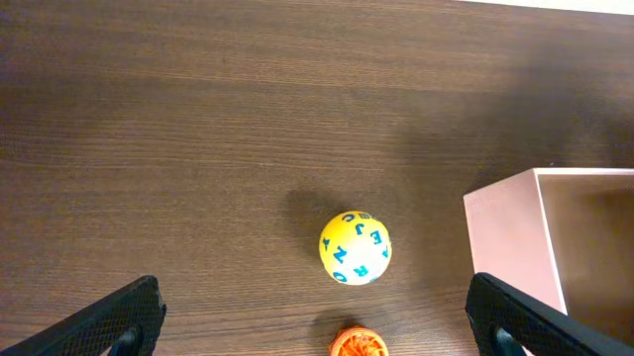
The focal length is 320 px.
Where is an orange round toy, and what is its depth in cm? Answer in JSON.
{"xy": [358, 341], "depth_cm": 28.8}
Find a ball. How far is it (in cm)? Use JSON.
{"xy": [355, 245], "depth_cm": 27.0}
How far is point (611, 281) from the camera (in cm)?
36.0
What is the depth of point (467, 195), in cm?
36.1
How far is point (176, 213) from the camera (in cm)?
32.2
